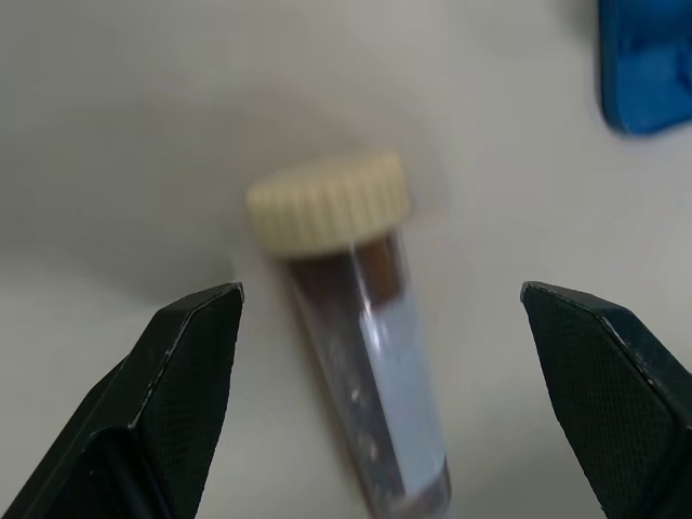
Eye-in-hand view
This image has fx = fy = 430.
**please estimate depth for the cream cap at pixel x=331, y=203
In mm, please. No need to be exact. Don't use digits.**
Ninety millimetres.

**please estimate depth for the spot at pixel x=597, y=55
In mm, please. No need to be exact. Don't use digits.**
One hundred thirty-two millimetres.

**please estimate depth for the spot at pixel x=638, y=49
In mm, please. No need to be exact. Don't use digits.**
One hundred twenty-nine millimetres.

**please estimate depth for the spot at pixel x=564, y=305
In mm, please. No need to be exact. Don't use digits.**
Eighty-three millimetres.

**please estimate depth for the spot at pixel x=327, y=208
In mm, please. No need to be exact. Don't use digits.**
Ninety millimetres.

